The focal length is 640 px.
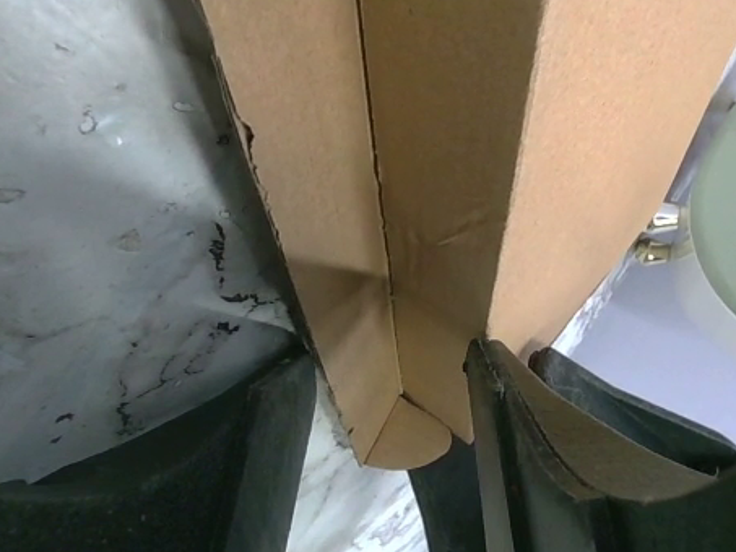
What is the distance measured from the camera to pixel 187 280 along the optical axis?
104mm

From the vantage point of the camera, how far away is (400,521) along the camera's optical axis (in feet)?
1.287

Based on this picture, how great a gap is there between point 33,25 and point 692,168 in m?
0.497

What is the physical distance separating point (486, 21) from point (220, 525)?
0.238 feet

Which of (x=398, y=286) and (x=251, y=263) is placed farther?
(x=398, y=286)

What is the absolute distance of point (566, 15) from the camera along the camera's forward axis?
7.9cm

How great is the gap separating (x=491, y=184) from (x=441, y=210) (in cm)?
1.5

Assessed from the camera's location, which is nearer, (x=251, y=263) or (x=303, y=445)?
(x=251, y=263)

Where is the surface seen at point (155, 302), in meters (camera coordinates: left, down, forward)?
(0.033, 0.004, 0.102)

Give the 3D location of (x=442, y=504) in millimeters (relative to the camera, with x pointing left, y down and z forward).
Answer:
(-26, 80, 221)

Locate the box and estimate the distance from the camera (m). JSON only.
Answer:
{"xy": [444, 119], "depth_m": 0.096}

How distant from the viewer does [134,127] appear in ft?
0.263

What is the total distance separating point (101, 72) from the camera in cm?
7.3

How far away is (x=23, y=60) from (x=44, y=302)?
3.3cm

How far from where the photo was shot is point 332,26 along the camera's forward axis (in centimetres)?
8.8

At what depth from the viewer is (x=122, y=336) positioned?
0.330 feet

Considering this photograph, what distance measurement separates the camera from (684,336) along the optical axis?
2.078 feet

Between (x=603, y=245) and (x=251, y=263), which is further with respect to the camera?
(x=603, y=245)
